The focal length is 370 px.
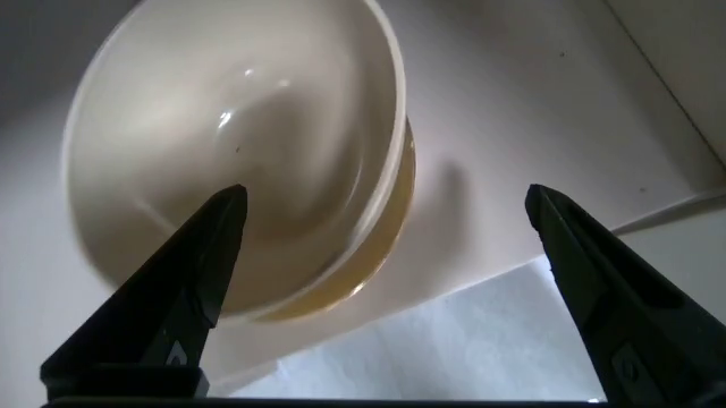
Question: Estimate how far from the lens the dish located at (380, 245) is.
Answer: 17.9 cm

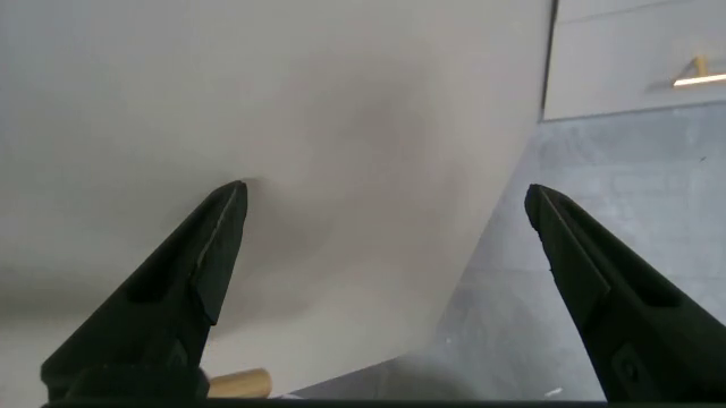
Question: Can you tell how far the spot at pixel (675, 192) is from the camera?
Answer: 56.8 cm

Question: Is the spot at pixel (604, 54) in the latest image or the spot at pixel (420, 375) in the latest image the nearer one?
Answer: The spot at pixel (604, 54) in the latest image

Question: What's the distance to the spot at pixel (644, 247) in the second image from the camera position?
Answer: 56.4 cm

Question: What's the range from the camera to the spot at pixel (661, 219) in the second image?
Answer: 56.5 cm

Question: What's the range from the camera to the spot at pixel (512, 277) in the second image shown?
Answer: 62.3 cm

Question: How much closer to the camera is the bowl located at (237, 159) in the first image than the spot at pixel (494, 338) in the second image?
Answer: 42.9 cm

